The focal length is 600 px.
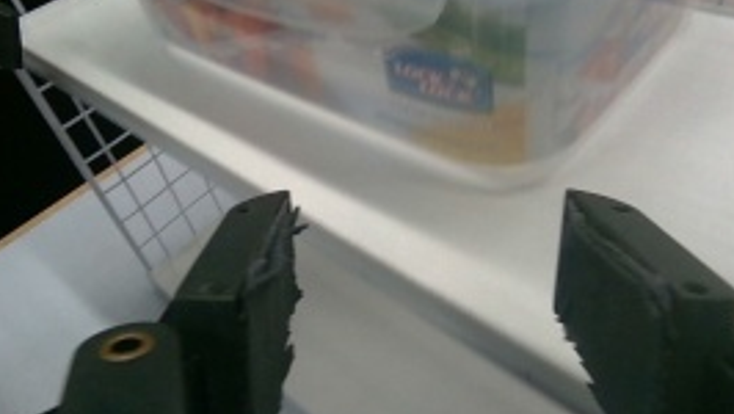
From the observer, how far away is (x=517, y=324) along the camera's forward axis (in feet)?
0.42

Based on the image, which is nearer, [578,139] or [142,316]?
[578,139]

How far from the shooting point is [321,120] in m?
0.19

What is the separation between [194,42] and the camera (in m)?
0.22

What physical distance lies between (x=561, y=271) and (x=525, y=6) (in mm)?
54

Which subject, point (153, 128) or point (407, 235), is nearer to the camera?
point (407, 235)

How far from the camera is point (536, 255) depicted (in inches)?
5.55

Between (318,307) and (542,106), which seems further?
(318,307)

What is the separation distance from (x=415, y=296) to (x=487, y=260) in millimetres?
19

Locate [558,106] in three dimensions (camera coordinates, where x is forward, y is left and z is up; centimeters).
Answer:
(14.2, -4.6, 2.4)

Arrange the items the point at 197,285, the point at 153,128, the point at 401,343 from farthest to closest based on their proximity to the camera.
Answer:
the point at 401,343 > the point at 153,128 > the point at 197,285

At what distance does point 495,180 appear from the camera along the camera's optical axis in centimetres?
15.7

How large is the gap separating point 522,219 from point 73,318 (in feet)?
1.24

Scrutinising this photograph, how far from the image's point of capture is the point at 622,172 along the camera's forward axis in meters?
0.16

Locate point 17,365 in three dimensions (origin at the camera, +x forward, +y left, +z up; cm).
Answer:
(40.5, 23.4, -10.7)

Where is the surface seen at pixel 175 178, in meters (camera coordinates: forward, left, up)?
(0.507, 0.161, 0.024)

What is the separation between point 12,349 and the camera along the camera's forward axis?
0.42 meters

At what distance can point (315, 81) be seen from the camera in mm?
178

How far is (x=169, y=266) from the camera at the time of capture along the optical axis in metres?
0.42

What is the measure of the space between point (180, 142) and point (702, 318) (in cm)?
16.9

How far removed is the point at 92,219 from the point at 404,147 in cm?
40.8

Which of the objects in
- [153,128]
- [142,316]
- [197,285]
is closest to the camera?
[197,285]

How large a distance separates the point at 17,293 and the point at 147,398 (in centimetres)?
46.4
